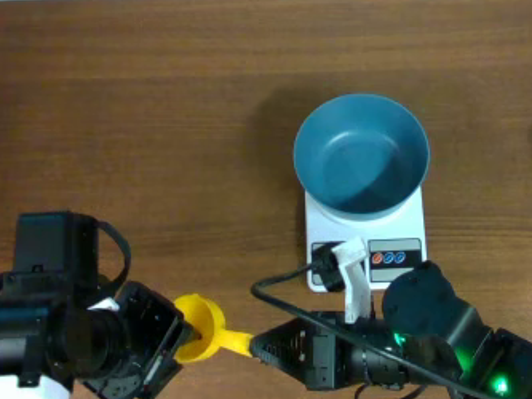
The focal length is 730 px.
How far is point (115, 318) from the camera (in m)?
0.604
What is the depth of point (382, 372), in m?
0.614
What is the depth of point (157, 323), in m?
0.634
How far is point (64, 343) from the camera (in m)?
0.480
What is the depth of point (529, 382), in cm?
55.5
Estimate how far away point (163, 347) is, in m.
0.633
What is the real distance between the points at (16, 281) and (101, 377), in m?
0.110
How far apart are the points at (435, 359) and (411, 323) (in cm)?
4.9
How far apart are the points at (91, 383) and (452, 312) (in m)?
0.333
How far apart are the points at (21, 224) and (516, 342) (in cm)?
39.4
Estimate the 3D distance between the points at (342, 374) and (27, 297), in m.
0.262
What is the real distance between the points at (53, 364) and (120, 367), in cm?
13.1
